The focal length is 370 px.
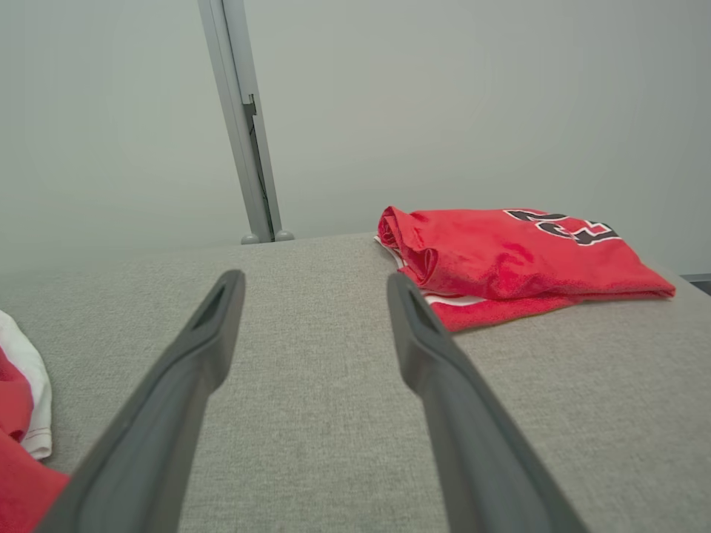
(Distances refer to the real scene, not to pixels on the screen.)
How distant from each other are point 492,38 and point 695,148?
0.44 m

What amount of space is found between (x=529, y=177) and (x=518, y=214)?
35.6 centimetres

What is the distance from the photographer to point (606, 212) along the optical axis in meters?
0.75

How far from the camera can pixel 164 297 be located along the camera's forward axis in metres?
0.33

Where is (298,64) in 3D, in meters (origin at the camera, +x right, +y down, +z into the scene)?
(-0.092, -0.327, 0.576)

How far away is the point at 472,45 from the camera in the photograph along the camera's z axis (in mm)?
583

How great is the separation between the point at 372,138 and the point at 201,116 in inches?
11.83

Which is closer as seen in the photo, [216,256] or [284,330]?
[284,330]

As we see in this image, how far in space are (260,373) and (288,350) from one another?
1.04 inches

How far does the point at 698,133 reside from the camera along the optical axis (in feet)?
2.24

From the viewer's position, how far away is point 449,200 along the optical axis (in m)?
0.72

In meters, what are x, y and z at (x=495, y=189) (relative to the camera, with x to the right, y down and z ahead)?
(0.261, -0.146, 0.712)

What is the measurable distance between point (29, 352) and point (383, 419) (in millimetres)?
274

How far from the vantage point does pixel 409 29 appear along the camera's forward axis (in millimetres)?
564

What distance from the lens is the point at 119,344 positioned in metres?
0.27

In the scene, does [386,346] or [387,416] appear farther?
[386,346]

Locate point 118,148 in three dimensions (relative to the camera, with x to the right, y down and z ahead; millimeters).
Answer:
(-430, -215, 616)

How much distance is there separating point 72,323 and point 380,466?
0.29 m

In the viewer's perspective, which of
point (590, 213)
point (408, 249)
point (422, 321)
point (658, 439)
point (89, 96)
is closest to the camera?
point (422, 321)

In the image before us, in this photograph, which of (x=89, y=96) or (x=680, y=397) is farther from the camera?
(x=89, y=96)

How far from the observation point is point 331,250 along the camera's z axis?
40.1cm

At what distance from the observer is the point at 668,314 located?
0.28m

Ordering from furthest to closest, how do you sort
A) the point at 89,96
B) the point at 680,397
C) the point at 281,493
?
the point at 89,96 > the point at 680,397 > the point at 281,493
